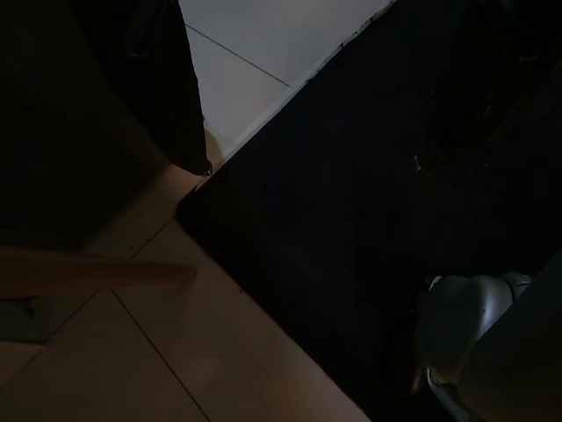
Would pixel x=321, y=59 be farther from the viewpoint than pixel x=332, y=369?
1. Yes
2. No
1.
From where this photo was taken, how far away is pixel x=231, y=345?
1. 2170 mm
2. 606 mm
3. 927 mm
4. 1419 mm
2.
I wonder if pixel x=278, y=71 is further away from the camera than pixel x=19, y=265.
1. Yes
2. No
1.
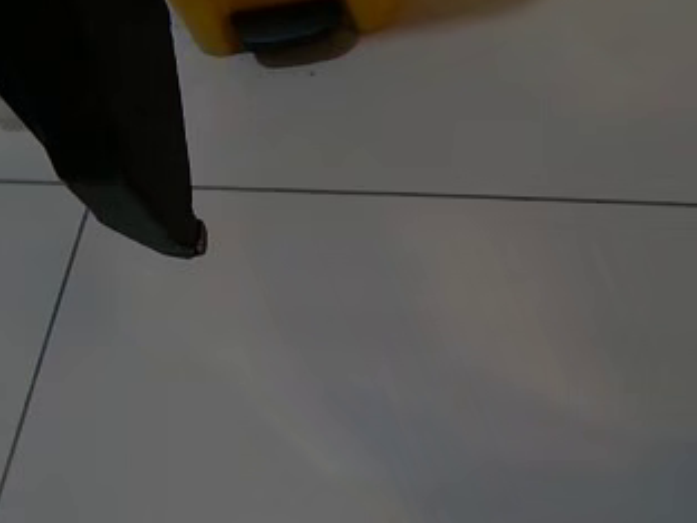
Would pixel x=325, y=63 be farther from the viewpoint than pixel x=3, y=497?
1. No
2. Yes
2.
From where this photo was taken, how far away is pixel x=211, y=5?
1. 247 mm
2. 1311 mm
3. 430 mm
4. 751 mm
4.
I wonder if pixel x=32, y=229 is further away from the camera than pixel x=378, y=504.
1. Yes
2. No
1.
